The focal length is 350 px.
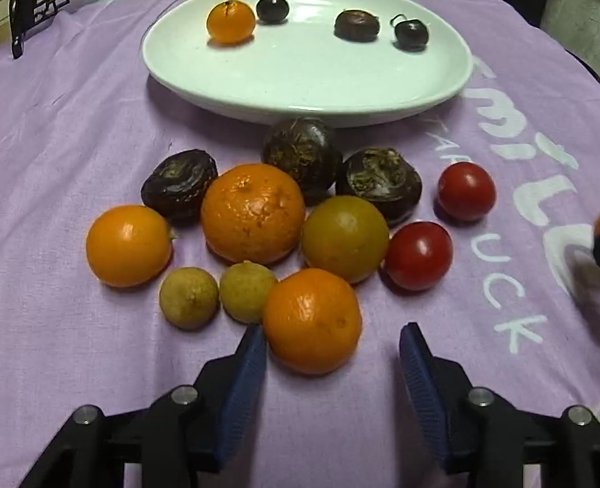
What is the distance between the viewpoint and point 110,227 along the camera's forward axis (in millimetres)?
132

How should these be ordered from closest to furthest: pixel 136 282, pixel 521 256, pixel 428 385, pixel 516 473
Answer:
pixel 516 473
pixel 428 385
pixel 136 282
pixel 521 256

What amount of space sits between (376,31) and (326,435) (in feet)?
0.98

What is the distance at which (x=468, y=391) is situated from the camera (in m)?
0.07

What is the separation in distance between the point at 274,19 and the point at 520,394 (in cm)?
33.5

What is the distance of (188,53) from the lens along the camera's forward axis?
243 millimetres

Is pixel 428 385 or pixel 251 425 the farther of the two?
pixel 251 425

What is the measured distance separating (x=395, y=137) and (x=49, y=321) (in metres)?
0.22

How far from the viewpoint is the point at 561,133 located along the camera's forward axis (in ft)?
0.71

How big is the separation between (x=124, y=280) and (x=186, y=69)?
0.17 m

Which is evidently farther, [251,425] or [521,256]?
[521,256]

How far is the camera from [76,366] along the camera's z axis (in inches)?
4.90

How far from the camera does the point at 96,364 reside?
126 mm

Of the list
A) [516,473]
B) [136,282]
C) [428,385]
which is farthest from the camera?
[136,282]

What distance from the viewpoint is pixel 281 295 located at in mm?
116

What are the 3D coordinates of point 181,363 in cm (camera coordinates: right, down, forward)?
(-4.9, 4.8, 13.0)

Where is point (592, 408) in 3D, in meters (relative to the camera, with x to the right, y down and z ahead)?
(0.137, 0.081, 0.107)

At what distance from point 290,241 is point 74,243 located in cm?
11.8

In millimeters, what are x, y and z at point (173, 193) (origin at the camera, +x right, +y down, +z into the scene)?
(-58, -23, 150)

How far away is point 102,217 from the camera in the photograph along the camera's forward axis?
0.14 m

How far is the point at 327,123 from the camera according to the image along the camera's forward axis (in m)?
0.17

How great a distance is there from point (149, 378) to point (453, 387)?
0.11 metres

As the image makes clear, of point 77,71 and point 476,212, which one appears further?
point 77,71
